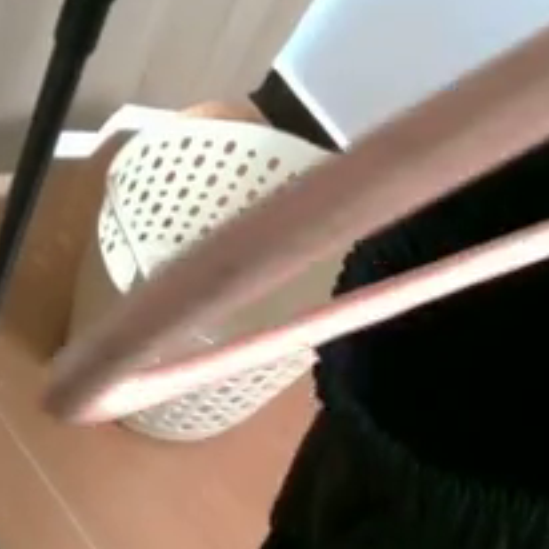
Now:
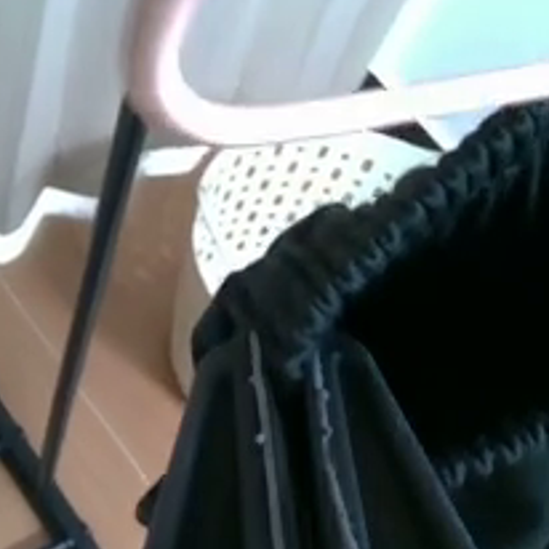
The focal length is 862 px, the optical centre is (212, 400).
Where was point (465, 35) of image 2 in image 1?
[369, 43]
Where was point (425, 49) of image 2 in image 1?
[331, 50]
